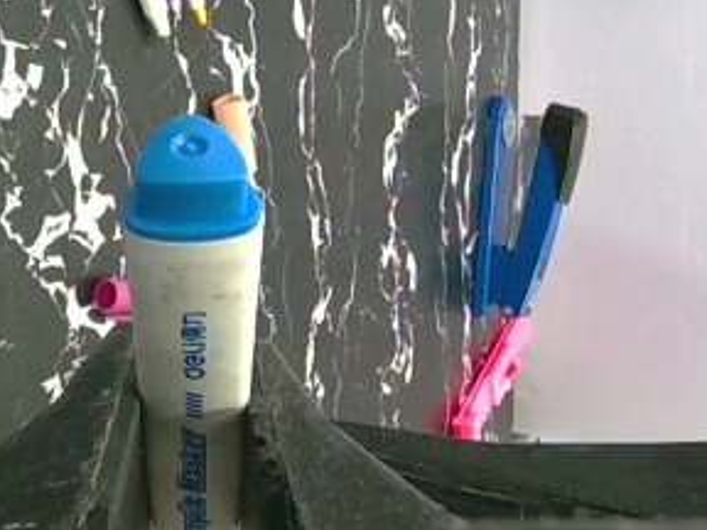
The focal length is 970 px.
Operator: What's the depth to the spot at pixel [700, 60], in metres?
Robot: Approximately 0.721 m
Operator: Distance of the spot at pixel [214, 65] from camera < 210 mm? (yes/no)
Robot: No
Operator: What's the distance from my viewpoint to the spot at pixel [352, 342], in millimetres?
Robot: Approximately 498 mm
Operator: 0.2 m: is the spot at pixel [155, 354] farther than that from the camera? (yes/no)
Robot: No
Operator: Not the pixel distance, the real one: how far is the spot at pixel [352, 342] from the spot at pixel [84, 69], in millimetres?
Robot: Approximately 243 mm
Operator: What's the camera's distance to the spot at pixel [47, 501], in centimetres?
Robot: Approximately 8.0 cm
